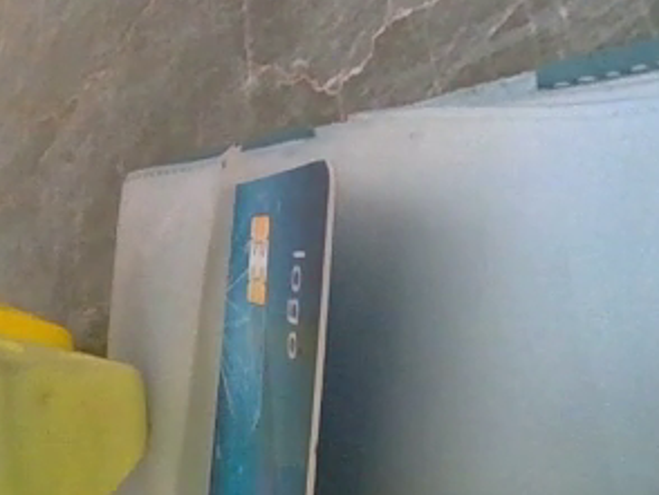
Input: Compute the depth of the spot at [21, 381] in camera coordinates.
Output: Roughly 11.5 cm.
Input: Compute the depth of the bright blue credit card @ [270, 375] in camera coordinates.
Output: Roughly 9.9 cm.
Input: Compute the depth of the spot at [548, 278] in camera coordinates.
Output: Roughly 9.5 cm.
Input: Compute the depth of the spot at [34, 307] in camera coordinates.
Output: Roughly 22.3 cm.
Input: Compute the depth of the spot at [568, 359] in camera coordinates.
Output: Roughly 9.1 cm.
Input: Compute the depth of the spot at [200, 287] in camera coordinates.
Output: Roughly 15.0 cm.
